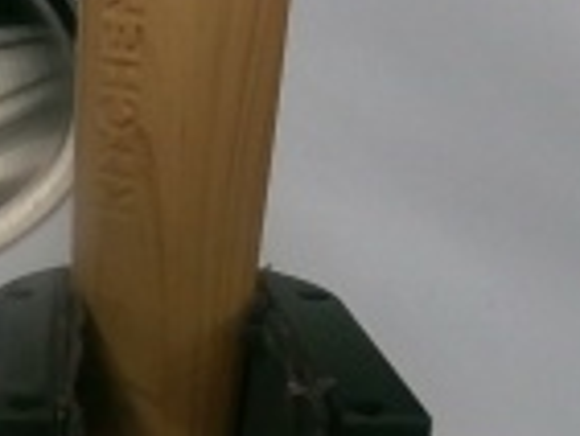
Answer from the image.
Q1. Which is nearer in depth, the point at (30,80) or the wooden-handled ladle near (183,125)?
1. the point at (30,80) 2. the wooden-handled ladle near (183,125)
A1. 2. the wooden-handled ladle near (183,125)

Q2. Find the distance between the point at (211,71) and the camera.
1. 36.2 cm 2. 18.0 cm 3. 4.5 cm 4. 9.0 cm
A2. 4. 9.0 cm

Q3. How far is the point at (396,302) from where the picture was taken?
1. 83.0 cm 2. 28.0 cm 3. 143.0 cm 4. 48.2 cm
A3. 2. 28.0 cm

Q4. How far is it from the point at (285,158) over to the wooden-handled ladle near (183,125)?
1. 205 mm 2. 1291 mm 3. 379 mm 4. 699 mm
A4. 1. 205 mm

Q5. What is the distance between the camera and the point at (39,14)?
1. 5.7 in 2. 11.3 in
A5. 2. 11.3 in

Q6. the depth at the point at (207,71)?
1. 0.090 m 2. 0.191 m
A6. 1. 0.090 m

